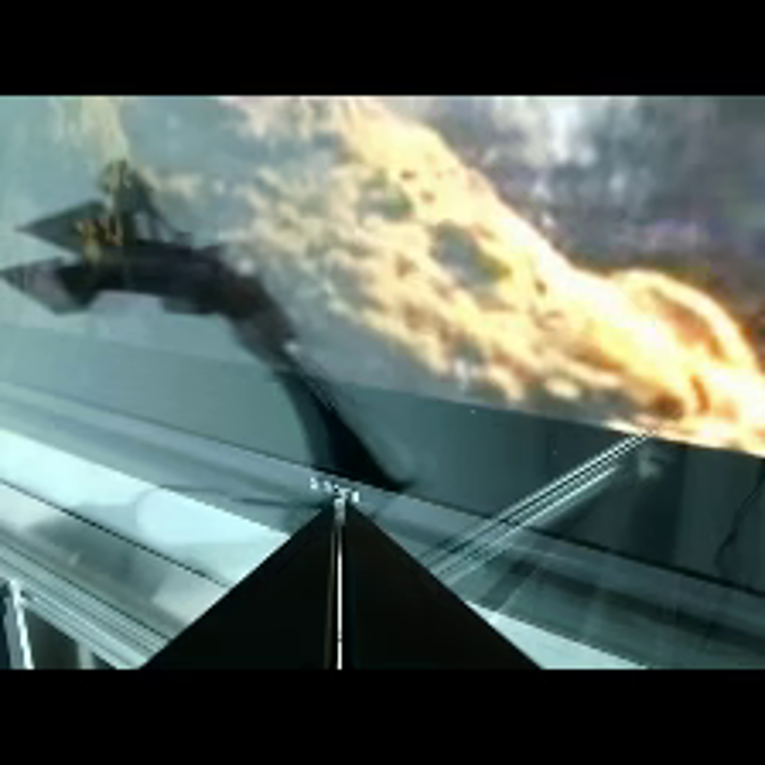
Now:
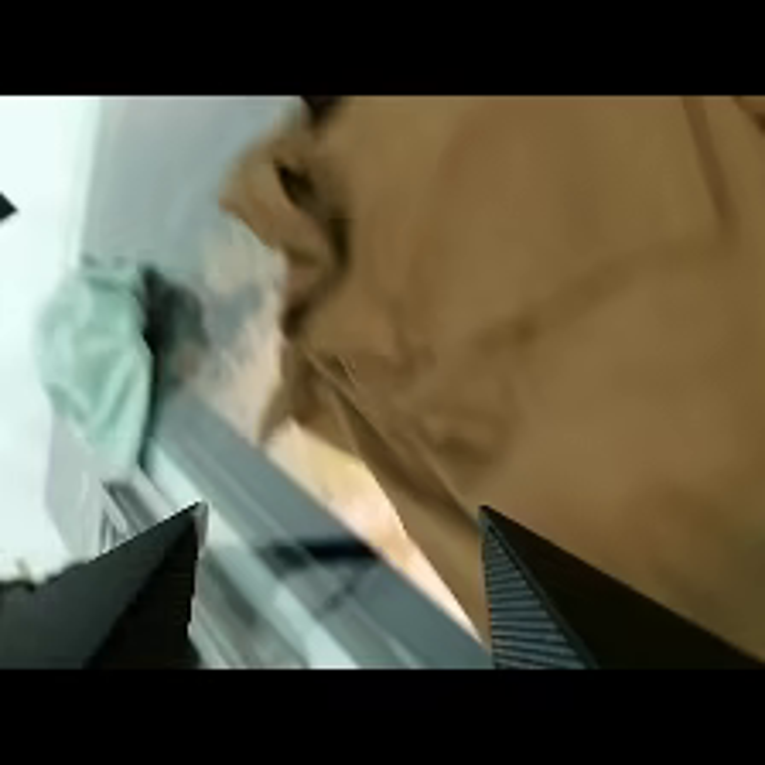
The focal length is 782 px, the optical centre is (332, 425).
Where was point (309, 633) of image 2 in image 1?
[183, 503]
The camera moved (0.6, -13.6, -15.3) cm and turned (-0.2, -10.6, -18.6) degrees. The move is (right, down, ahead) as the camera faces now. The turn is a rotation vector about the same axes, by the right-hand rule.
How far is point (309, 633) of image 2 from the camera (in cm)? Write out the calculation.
Same point in image 1: (183, 503)
Lens distortion: small
Corrected for the turn = (183, 503) rotated by (0.2, 10.6, 18.6) degrees = (311, 471)
Parallax in y = 471 - 633 = -162 px
Pixels from centre = 471 - 425 = 46 px
Depth = (focal length × move down - pixels from centre × move ahead) / parallax = (782 × (-13.6) - 46 × (-15.3)) / (-162) = (-10635.2 - (-703.8)) / (-162) = -9931.4 / (-162) = 61.3 cm
